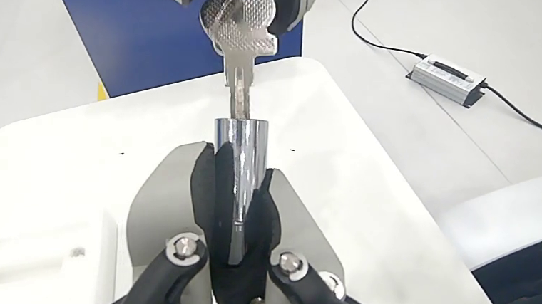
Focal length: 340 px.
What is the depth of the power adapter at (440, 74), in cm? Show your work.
Real size ≈ 28.3 cm
Opposite edges: (417, 63), (482, 95)
Size in the image = √((482 - 417)² + (95 - 63)²) = 72 px
Distance from the camera = focal length · real size / size in the image = 340 · 28.3 / 72 = 133.6 cm
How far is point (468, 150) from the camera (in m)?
1.211
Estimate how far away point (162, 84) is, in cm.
67.1
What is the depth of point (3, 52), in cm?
193.8
